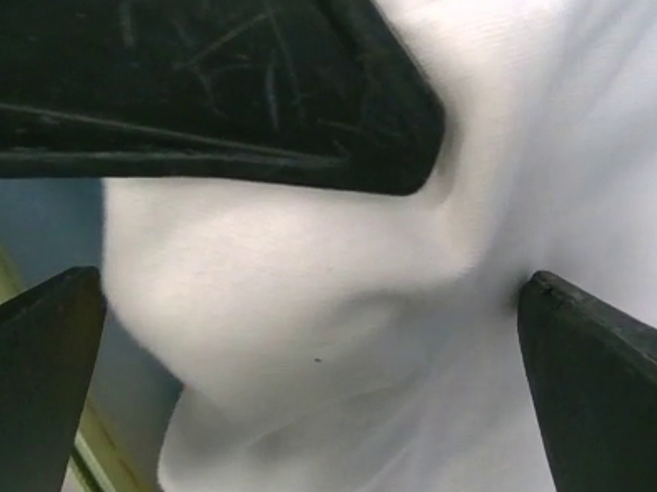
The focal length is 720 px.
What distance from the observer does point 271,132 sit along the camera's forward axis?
0.086 m

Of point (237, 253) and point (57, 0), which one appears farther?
point (237, 253)

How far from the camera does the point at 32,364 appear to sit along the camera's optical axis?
11.6cm

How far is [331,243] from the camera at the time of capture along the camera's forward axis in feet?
0.348

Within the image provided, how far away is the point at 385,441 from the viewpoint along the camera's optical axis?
136 mm

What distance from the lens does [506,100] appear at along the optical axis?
10.1 cm

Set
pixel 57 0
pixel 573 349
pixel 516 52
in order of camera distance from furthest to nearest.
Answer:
pixel 573 349 > pixel 516 52 > pixel 57 0

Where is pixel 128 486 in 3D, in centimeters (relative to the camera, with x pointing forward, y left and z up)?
(19.5, 5.3, -6.4)

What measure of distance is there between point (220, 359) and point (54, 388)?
3.5 cm

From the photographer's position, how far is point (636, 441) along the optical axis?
98 mm

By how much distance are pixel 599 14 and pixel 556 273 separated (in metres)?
0.051

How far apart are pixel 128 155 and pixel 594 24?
0.233ft

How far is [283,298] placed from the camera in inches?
4.25

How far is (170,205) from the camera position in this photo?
10.1cm

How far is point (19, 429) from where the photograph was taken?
0.364ft

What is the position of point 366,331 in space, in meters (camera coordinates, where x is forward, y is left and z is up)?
(0.116, -0.006, -0.013)

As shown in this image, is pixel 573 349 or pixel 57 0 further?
pixel 573 349

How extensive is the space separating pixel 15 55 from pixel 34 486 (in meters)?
0.074

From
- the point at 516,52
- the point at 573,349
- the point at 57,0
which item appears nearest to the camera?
the point at 57,0

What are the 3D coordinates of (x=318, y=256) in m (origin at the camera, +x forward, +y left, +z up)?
(0.106, 0.001, -0.001)

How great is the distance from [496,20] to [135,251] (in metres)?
0.060
